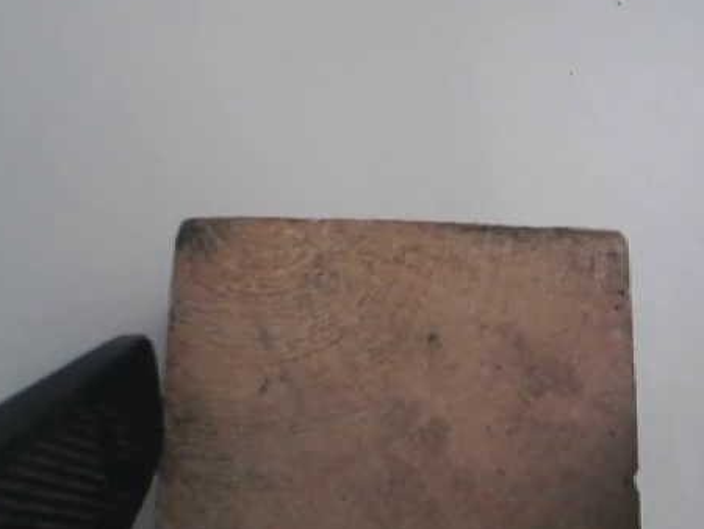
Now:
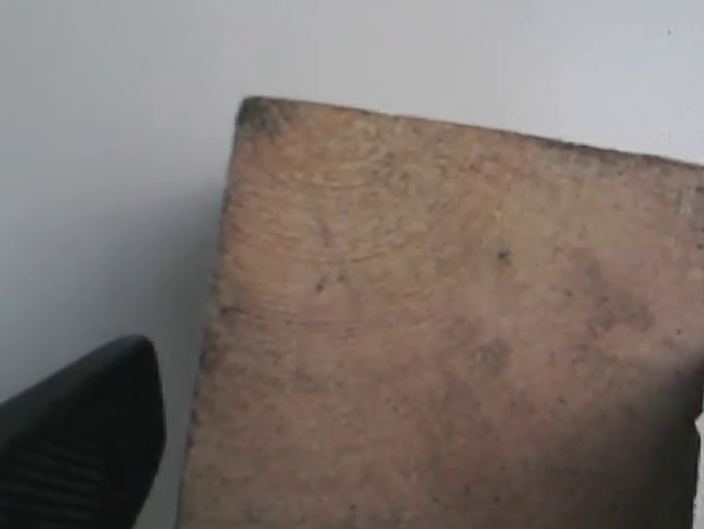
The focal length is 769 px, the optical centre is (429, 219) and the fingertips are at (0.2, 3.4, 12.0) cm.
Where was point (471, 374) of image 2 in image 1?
[413, 456]
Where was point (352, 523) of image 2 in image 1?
out of view
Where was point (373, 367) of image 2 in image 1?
[319, 459]
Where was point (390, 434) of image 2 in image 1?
[341, 523]
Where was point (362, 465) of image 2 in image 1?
out of view
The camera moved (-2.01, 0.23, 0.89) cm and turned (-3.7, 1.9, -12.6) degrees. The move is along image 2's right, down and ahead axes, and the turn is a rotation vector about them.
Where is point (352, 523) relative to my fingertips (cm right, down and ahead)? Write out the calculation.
Match in image 1: out of view, so can't triangulate
Depth by eye: about 10.0 cm
Right of the camera = (x - centre x) * depth / focal length = (352 - 429) * 10.0 / 769 = -1.0 cm
Down from the camera = (y - centre y) * depth / focal length = (523 - 219) * 10.0 / 769 = 4.0 cm
Offset = (right, down, depth) - fingertips = (-1.0, 4.0, 10.0) - (0.2, 3.4, 12.0) = (-1.2, 0.6, -2.0) cm
If I closed now, would that point be between the fingertips? yes
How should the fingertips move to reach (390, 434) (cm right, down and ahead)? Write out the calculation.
Match in image 1: (341, 523)
Lens distortion: small
With the camera's turn undone = (341, 523) rotated by (3.7, -1.9, 12.6) degrees = (260, 440)
Parallax in x = 260 - 390 = -130 px
Pixels from centre = 260 - 429 = -169 px
Depth = (focal length * move right - pixels from centre * move ahead) / parallax = (769 * (-2.01) - (-169) * 0.89) / (-130) = (-1545.69 - (-150.41)) / (-130) = -1395.28 / (-130) = 10.7 cm
Right of the camera = (x - centre x) * depth / focal length = (390 - 429) * 10.7 / 769 = -0.5 cm
Down from the camera = (y - centre y) * depth / focal length = (434 - 219) * 10.7 / 769 = 3.0 cm
Offset = (right, down, depth) - fingertips = (-0.5, 3.0, 10.7) - (0.2, 3.4, 12.0) = (-0.7, -0.4, -1.3) cm
If I closed now, would that point be between the fingertips? yes
